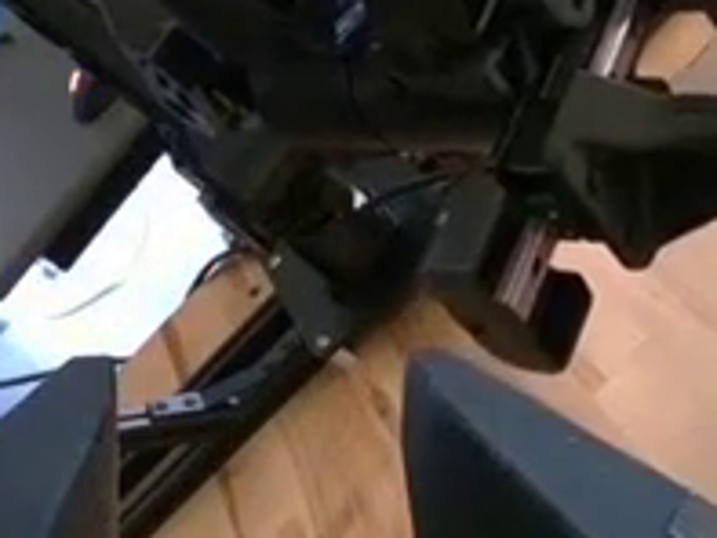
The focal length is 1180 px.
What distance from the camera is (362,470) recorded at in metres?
0.704

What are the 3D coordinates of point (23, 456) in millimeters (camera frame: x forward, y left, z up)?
(79, 23, -13)

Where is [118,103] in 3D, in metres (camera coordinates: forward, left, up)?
(1.091, 0.228, 0.157)

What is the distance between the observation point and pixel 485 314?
0.315 metres

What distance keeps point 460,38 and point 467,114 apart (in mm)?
26

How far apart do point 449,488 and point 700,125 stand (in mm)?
235

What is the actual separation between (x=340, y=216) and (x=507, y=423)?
0.657 meters

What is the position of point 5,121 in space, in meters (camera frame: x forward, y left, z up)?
(1.282, 0.398, 0.166)

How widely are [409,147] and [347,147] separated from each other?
1.07 inches

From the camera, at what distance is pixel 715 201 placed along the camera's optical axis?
0.333 metres

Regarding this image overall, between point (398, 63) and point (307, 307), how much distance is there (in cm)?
43.4

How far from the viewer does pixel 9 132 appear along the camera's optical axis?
4.096ft

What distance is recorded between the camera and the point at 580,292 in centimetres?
34.4

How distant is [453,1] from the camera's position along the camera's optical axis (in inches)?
12.88

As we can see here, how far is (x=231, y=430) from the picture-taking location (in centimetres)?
78.4

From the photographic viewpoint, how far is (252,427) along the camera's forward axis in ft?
2.593

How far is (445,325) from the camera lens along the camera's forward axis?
0.725 meters
